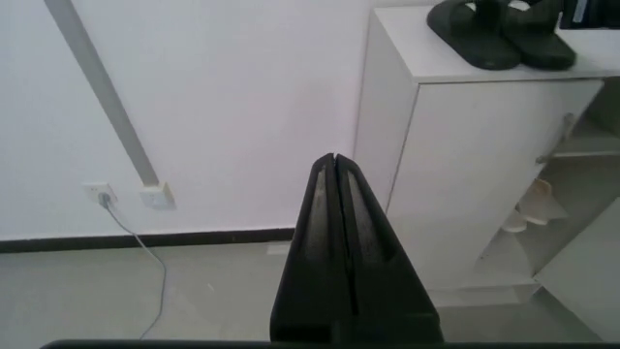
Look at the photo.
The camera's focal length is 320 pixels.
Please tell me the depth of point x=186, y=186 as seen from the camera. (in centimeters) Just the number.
81.7
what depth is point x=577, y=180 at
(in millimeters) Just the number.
655
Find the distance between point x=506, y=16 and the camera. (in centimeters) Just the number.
42.7
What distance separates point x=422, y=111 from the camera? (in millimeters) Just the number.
388
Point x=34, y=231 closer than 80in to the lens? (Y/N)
Y
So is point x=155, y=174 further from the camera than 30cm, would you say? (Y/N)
Y
